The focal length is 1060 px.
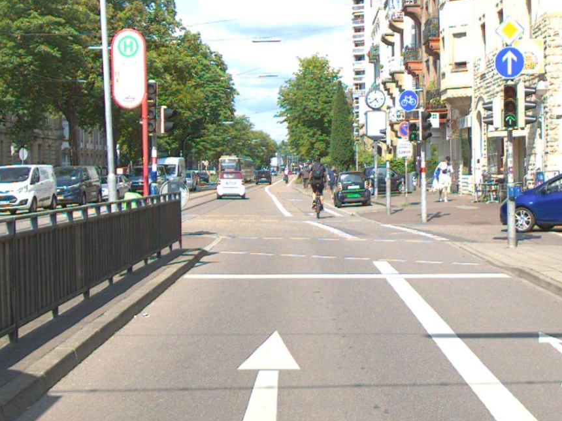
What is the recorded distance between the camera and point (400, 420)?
20.9ft

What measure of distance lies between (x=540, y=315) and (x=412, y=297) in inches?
78.1

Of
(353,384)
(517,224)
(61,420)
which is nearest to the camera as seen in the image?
(61,420)

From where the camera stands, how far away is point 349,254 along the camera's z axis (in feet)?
62.5

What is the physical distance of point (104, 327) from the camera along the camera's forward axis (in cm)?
949

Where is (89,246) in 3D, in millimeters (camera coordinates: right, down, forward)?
(-2032, 361, 11294)

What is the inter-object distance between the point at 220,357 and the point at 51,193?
38419 millimetres

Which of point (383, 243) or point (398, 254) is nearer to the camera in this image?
point (398, 254)

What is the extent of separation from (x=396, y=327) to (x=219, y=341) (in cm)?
186

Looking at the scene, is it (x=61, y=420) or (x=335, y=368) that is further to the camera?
(x=335, y=368)

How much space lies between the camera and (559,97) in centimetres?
3270

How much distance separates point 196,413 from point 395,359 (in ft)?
7.95

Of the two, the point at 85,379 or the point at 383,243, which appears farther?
the point at 383,243

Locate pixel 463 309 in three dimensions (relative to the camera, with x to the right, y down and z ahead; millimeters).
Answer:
(1997, 1030, 11516)

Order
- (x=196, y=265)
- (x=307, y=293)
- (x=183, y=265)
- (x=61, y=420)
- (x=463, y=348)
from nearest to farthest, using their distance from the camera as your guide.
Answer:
(x=61, y=420), (x=463, y=348), (x=307, y=293), (x=183, y=265), (x=196, y=265)

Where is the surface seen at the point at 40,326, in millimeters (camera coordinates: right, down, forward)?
(-2066, 947, 9225)

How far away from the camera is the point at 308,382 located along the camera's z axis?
7521 millimetres

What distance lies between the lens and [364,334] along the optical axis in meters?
9.72

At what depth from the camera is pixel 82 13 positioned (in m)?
57.6

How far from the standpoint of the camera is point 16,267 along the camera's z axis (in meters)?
8.53

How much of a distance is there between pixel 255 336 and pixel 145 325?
1311mm

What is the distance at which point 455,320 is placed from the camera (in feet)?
35.4

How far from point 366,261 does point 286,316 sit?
22.2 feet
